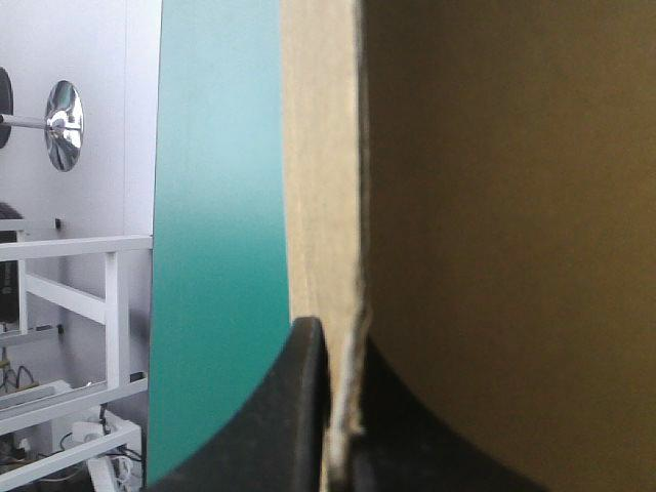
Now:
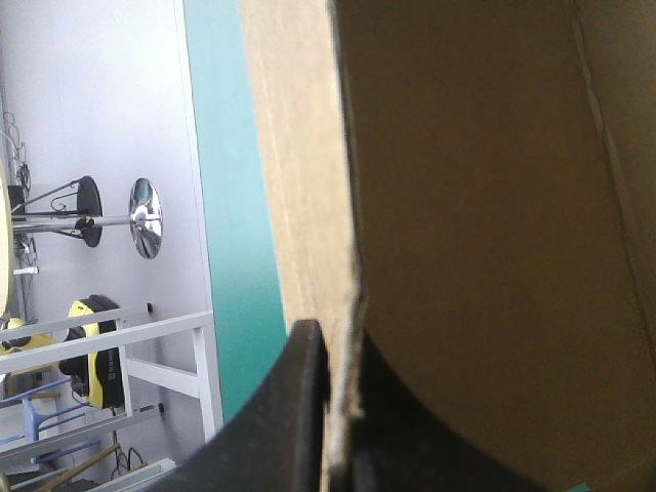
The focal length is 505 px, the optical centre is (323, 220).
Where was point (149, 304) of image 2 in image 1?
[57, 220]
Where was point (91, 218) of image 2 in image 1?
[1, 115]
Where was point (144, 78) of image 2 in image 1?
out of view
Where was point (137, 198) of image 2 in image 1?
[57, 102]
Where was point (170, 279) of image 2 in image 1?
[86, 196]
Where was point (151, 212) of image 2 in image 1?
[71, 120]
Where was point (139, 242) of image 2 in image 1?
[54, 151]
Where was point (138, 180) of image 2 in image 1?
[61, 83]
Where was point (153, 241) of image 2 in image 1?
[69, 152]
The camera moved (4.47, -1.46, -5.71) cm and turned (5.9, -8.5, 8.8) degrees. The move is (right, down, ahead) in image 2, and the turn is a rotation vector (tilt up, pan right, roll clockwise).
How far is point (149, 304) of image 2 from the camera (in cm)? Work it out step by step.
In image 1: (57, 220)
Lens distortion: small
Corrected for the turn = (57, 220) rotated by (-5.9, 8.5, -8.8) degrees = (151, 304)
Disparity in x = 151 - 149 = 2 px, too small to triangulate
Depth: about 297.4 cm
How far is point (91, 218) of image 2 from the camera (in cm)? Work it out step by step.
In image 1: (1, 115)
Lens distortion: small
Corrected for the turn = (1, 115) rotated by (-5.9, 8.5, -8.8) degrees = (93, 215)
Disparity in y = 215 - 218 = -3 px, too small to triangulate
Depth: about 345.1 cm
